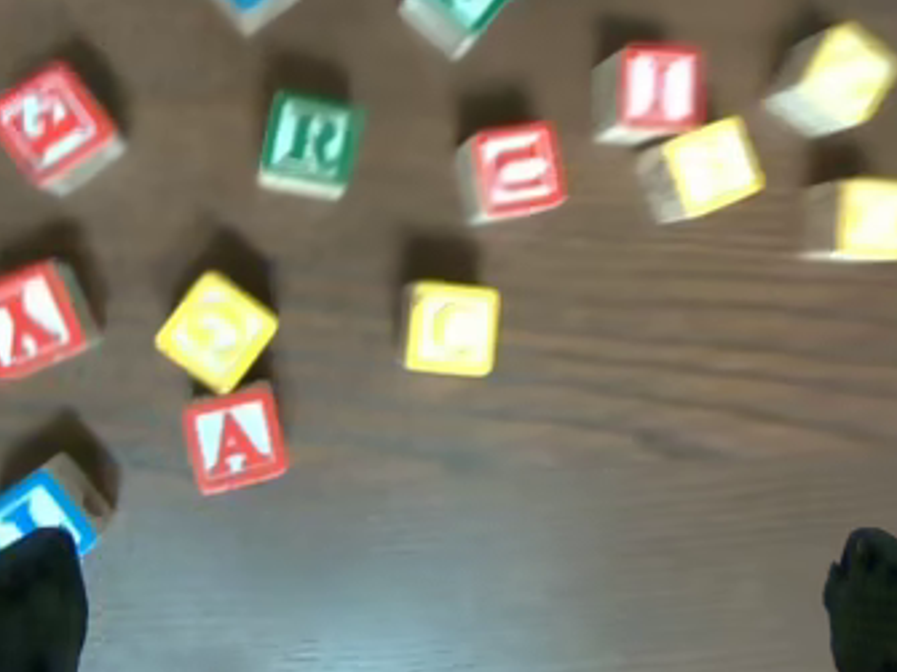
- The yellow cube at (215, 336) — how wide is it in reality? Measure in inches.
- That'd be about 1.2in.
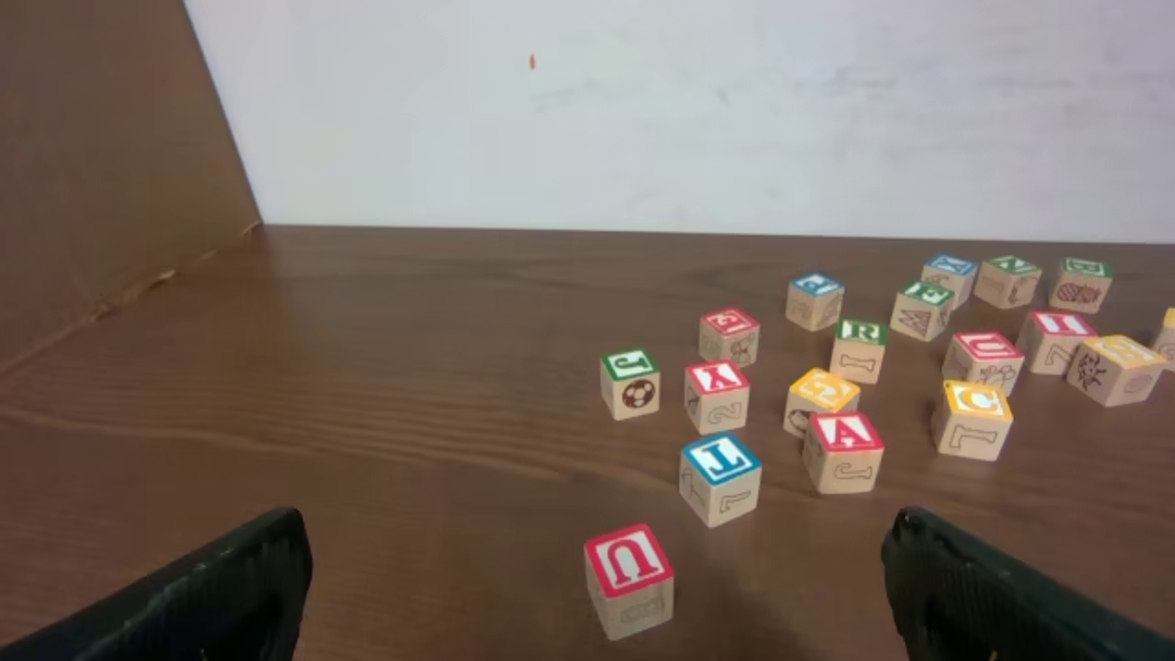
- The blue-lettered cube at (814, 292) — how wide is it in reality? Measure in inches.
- That'd be about 1.5in.
